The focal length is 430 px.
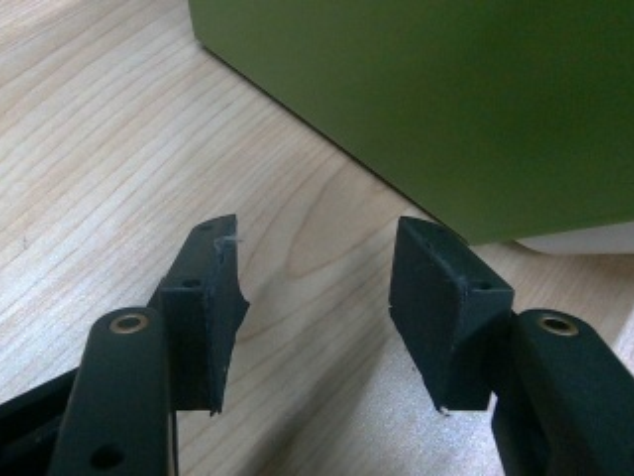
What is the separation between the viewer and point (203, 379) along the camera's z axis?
0.250ft

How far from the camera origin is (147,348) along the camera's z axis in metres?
0.06

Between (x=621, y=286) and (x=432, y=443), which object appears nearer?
(x=432, y=443)

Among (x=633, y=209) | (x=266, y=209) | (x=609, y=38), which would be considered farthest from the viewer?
(x=266, y=209)

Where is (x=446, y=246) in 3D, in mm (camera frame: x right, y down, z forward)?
(26, 2, 91)

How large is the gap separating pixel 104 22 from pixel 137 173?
0.249 ft

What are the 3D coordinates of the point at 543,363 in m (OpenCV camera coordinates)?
(0.032, 0.018, 0.063)

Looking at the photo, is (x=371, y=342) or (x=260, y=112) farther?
(x=260, y=112)

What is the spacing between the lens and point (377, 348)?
127 millimetres

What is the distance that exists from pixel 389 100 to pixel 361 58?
0.044 ft

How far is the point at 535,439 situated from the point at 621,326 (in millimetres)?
97

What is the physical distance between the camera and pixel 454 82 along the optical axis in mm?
103

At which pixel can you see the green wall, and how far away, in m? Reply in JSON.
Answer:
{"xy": [490, 98], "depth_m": 0.100}

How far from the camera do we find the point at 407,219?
4.22 inches

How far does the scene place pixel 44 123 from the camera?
0.14m

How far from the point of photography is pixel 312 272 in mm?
133

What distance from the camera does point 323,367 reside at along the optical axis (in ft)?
0.40

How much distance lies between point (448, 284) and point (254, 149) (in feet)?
0.30
